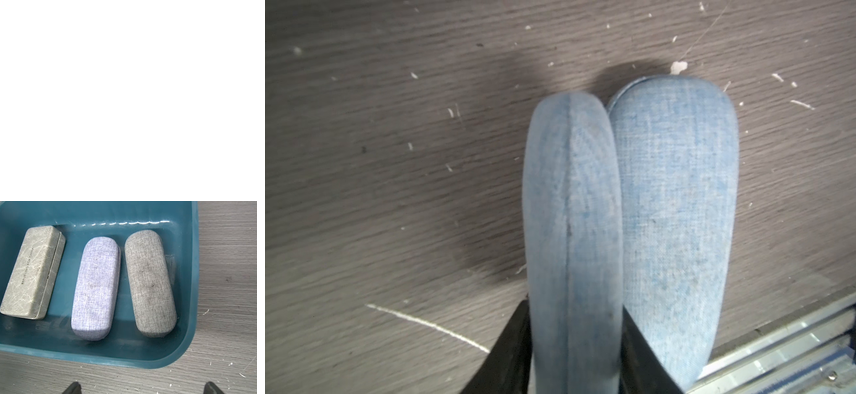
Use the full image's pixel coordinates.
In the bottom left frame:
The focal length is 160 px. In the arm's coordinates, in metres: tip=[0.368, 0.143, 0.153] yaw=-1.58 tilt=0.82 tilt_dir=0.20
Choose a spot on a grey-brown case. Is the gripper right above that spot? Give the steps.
Grey-brown case: pixel (149, 283)
Going straight down, the gripper lands at: (168, 371)
Error right in the image ≈ -0.018 m
Error up in the image ≈ 0.105 m
Image right, in the arm's axes = (cos(yaw), sin(yaw)) = (cos(-1.58), sin(-1.58)) = (-0.009, -1.000)
Image up, in the arm's axes = (-sin(yaw), cos(yaw)) = (1.000, -0.009)
Move = error right × image right + error up × image up = -0.018 × (-0.009, -1.000) + 0.105 × (1.000, -0.009) = (0.105, 0.017) m
Target = tip + move = (0.368, 0.143) + (0.105, 0.017) = (0.473, 0.160) m
Length of the move = √(0.105² + 0.017²) = 0.106 m
Lined up (within 0.02 m)? 0.106 ≥ 0.02, so no
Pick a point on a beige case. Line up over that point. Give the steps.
Beige case: pixel (33, 273)
Going straight down, the gripper lands at: (168, 371)
Error right in the image ≈ -0.206 m
Error up in the image ≈ 0.133 m
Image right, in the arm's axes = (cos(yaw), sin(yaw)) = (cos(-1.58), sin(-1.58)) = (-0.009, -1.000)
Image up, in the arm's axes = (-sin(yaw), cos(yaw)) = (1.000, -0.009)
Move = error right × image right + error up × image up = -0.206 × (-0.009, -1.000) + 0.133 × (1.000, -0.009) = (0.135, 0.205) m
Target = tip + move = (0.368, 0.143) + (0.135, 0.205) = (0.503, 0.348) m
Length of the move = √(0.135² + 0.205²) = 0.245 m
Lined up before the move (within 0.02 m)? 0.245 ≥ 0.02, so no
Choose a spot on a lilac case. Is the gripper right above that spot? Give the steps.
Lilac case: pixel (95, 287)
Going straight down, the gripper lands at: (168, 371)
Error right in the image ≈ -0.099 m
Error up in the image ≈ 0.106 m
Image right, in the arm's axes = (cos(yaw), sin(yaw)) = (cos(-1.58), sin(-1.58)) = (-0.009, -1.000)
Image up, in the arm's axes = (-sin(yaw), cos(yaw)) = (1.000, -0.009)
Move = error right × image right + error up × image up = -0.099 × (-0.009, -1.000) + 0.106 × (1.000, -0.009) = (0.107, 0.098) m
Target = tip + move = (0.368, 0.143) + (0.107, 0.098) = (0.475, 0.241) m
Length of the move = √(0.107² + 0.098²) = 0.145 m
Lined up (within 0.02 m)? 0.145 ≥ 0.02, so no
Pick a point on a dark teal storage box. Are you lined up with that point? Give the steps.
Dark teal storage box: pixel (194, 256)
Going straight down, the gripper lands at: (168, 371)
Error right in the image ≈ 0.041 m
Error up in the image ≈ 0.118 m
Image right, in the arm's axes = (cos(yaw), sin(yaw)) = (cos(-1.58), sin(-1.58)) = (-0.009, -1.000)
Image up, in the arm's axes = (-sin(yaw), cos(yaw)) = (1.000, -0.009)
Move = error right × image right + error up × image up = 0.041 × (-0.009, -1.000) + 0.118 × (1.000, -0.009) = (0.118, -0.042) m
Target = tip + move = (0.368, 0.143) + (0.118, -0.042) = (0.486, 0.101) m
Length of the move = √(0.118² + (-0.042)²) = 0.125 m
Lined up (within 0.02 m)? 0.125 ≥ 0.02, so no
